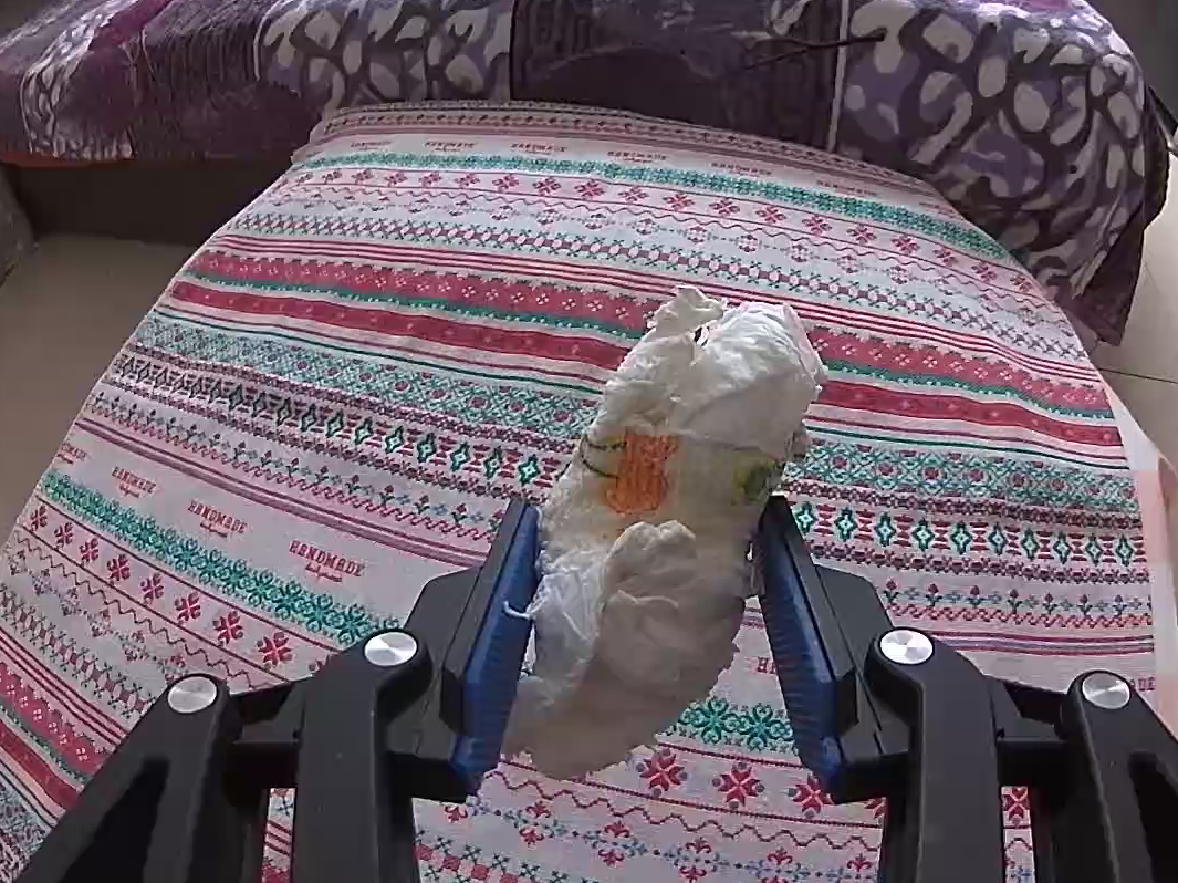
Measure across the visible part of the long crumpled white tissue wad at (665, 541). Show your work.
Real size: about 3.5 cm
Opposite edges: (548, 500), (752, 571)
Apparent size = sqrt((752 - 548)^2 + (571 - 500)^2) = 216 px
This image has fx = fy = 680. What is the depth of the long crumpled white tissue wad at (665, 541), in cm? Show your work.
Distance = focal length * real size / apparent size = 680 * 3.5 / 216 = 11.0 cm
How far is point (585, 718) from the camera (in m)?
0.10
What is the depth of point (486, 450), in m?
0.31
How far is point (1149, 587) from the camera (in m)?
0.24
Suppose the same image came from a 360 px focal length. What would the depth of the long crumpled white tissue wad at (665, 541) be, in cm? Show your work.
Distance = focal length * real size / apparent size = 360 * 3.5 / 216 = 5.8 cm
